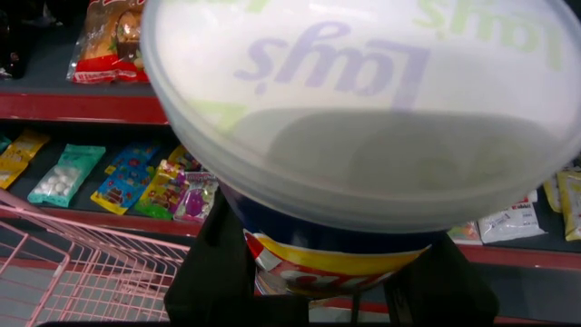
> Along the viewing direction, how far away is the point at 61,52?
51.2 cm.
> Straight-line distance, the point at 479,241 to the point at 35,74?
91.4 cm.
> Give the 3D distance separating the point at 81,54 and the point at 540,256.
97.8 cm.
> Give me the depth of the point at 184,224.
74.0 cm.
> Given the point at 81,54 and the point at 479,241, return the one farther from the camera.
The point at 479,241.
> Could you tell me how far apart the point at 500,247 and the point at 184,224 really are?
74.1 cm.
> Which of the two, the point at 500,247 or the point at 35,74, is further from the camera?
The point at 500,247.
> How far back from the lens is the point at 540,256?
66.5 cm.
